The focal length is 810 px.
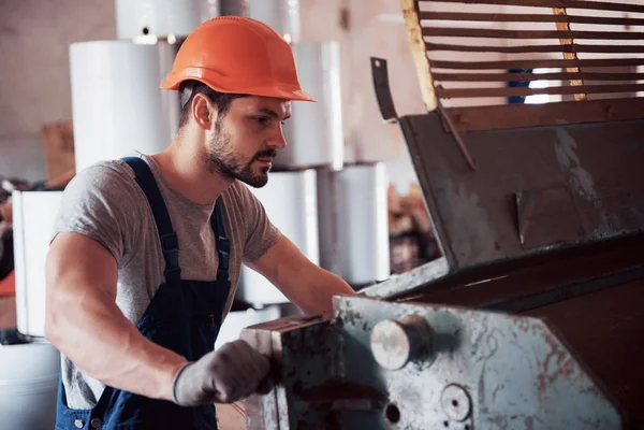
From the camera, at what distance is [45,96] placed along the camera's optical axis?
539 centimetres

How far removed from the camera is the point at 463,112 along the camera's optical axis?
1.21m

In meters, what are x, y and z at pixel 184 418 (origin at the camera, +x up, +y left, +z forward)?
(-0.41, 0.28, 1.62)

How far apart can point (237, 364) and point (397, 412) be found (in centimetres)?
23

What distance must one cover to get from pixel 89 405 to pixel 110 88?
1269 millimetres

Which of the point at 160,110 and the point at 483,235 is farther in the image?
the point at 160,110

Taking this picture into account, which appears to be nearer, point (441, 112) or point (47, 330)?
point (441, 112)

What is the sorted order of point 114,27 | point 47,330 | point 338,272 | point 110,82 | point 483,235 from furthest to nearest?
point 114,27
point 338,272
point 110,82
point 47,330
point 483,235

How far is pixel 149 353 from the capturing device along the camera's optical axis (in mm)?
1243

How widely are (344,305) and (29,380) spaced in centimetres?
176

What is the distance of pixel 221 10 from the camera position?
284 cm

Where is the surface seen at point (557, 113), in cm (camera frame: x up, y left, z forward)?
(17, -39, 134)

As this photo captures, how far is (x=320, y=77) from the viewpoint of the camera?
298 centimetres

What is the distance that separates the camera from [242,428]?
2.06m

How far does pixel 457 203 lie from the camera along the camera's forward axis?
3.71ft

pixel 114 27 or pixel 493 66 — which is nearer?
pixel 493 66

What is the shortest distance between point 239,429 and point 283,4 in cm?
160

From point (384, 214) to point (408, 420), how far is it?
2.16 metres

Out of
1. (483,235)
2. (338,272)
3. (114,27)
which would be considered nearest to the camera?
(483,235)

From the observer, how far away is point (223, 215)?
1.84m

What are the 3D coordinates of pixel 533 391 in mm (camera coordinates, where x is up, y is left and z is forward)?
(-219, -263, 1001)

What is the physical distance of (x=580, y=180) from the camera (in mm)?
1314

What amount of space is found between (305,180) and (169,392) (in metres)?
1.71
